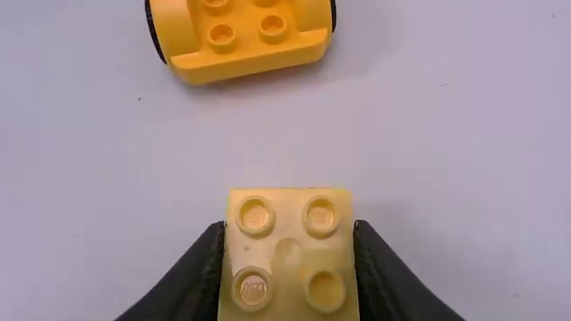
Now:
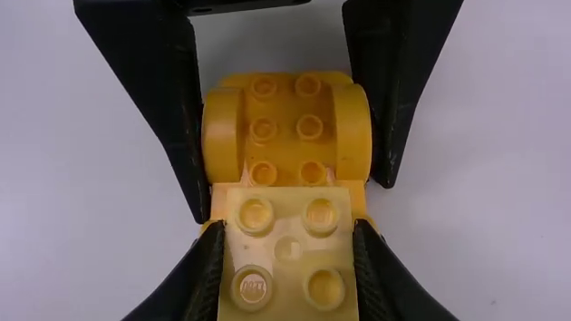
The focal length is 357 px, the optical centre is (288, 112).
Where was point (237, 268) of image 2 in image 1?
moved
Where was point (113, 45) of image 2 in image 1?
moved
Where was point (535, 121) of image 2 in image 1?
out of view
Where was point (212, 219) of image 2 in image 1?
on the gripper
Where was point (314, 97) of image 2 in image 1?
moved
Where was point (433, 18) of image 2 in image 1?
out of view
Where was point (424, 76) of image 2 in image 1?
moved
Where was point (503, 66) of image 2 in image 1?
out of view
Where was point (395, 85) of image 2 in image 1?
moved
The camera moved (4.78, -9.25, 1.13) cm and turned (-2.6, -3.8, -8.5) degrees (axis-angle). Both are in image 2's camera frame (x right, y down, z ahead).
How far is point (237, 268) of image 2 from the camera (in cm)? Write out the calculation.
Same point in image 1: it moved, so can't triangulate
Depth ~ 8.8 cm
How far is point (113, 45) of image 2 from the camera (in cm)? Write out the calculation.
Same point in image 1: it moved, so can't triangulate
Depth ~ 9.2 cm
